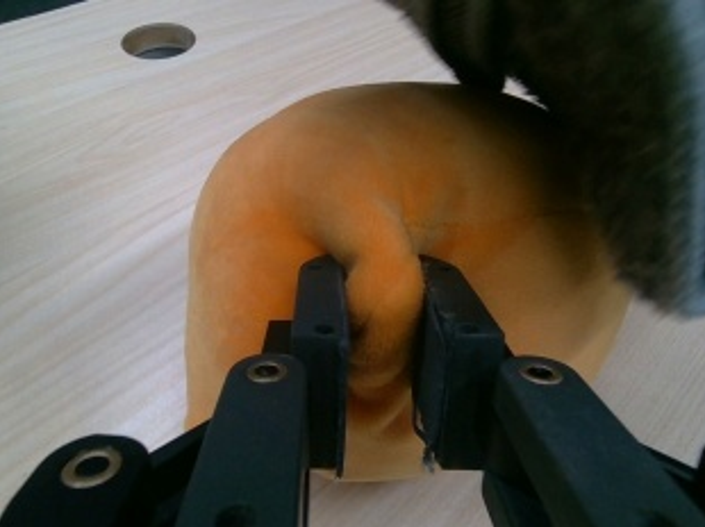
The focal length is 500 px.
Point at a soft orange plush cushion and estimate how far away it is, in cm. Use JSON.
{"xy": [390, 173], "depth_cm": 9.6}
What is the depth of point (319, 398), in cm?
7.7
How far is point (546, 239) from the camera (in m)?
0.11
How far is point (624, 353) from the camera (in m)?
0.21
